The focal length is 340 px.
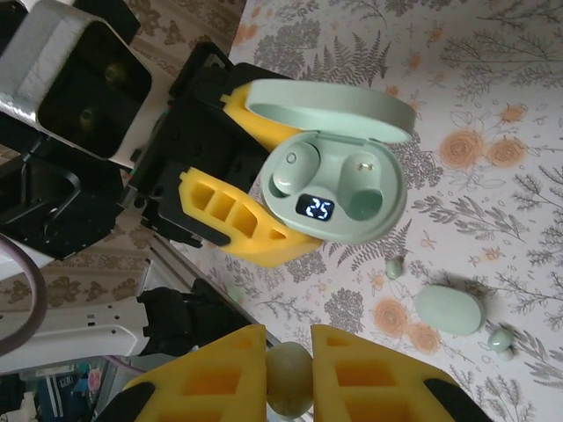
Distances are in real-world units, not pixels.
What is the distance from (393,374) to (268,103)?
8.4cm

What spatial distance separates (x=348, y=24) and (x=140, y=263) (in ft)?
2.144

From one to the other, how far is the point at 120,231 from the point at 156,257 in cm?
9.3

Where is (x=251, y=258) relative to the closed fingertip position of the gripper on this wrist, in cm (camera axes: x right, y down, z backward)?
(-1.5, -1.5, -5.1)

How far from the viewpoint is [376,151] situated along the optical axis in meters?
0.123

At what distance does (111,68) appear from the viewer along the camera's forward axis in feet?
0.397

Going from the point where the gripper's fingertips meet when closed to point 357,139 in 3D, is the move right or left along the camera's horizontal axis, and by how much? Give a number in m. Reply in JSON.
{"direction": "right", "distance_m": 0.026}

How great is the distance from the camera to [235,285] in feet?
1.863

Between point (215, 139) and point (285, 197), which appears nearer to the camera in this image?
point (285, 197)

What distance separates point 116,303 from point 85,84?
0.394 meters

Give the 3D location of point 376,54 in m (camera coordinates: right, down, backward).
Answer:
(0.121, -0.204, -0.445)

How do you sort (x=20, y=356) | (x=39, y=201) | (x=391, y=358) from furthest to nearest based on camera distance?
(x=20, y=356), (x=39, y=201), (x=391, y=358)

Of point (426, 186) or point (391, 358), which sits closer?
point (391, 358)

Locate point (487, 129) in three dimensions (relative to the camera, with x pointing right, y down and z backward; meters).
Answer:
(0.203, -0.081, -0.339)

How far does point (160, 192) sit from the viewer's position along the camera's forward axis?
158mm

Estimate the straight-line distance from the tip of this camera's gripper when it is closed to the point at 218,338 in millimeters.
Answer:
475

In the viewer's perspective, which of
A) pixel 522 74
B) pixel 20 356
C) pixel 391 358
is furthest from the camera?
pixel 20 356

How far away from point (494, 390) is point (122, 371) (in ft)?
2.457

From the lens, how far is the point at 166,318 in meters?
0.463

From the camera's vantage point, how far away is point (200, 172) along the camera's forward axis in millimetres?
148

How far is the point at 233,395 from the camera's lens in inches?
2.32

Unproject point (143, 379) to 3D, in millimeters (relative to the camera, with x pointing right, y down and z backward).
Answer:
(-26, 32, -64)

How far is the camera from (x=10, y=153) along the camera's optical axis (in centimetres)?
57.2

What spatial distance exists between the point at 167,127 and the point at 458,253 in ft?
0.989

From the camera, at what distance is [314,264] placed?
462 mm

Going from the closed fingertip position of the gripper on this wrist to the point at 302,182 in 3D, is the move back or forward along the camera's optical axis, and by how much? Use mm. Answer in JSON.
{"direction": "forward", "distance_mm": 38}

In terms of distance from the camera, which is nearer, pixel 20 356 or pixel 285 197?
pixel 285 197
